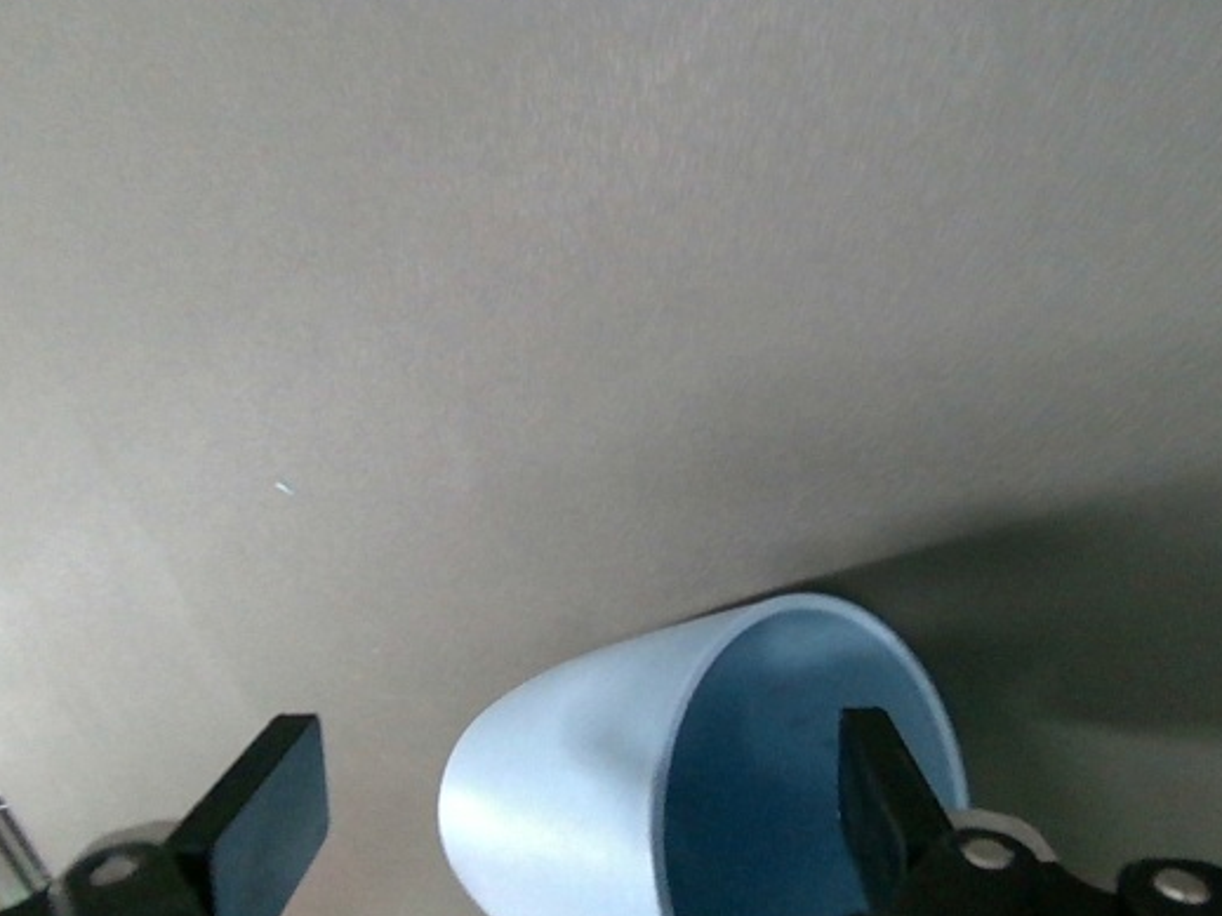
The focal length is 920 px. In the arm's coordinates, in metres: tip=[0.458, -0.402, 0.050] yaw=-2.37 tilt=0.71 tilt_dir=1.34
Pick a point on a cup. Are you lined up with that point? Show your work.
Cup: pixel (566, 825)
Going straight down, the gripper lands at: (585, 772)
Offset right in the image ≈ 0.002 m
Offset up in the image ≈ -0.005 m
Image right, in the arm's axes = (cos(yaw), sin(yaw)) = (cos(-2.37), sin(-2.37)) = (-0.717, -0.697)
Image up, in the arm's axes = (-sin(yaw), cos(yaw)) = (0.697, -0.717)
Move = offset right * image right + offset up * image up = 0.002 * (-0.717, -0.697) + (-0.005) * (0.697, -0.717) = (-0.005, 0.002) m
Goal = tip + move = (0.458, -0.402) + (-0.005, 0.002) = (0.453, -0.400) m
Length of the move = sqrt((-0.005)^2 + 0.002^2) = 0.005 m
Lined up (within 0.02 m)? 0.005 < 0.02, so yes
